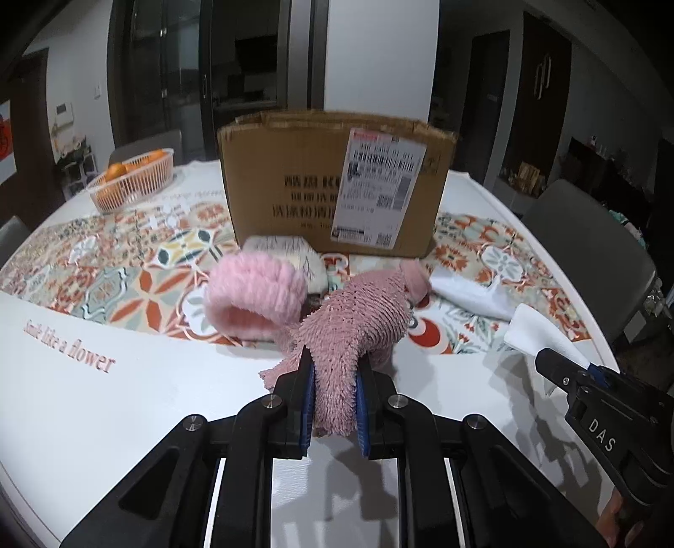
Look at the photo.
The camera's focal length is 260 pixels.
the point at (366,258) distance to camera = 30 cm
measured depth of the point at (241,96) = 277 cm
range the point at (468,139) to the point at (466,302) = 344 cm
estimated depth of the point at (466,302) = 24 cm
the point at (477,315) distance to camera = 24 cm
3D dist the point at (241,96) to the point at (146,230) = 368 cm
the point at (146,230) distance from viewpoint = 35 cm
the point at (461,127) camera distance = 271 cm
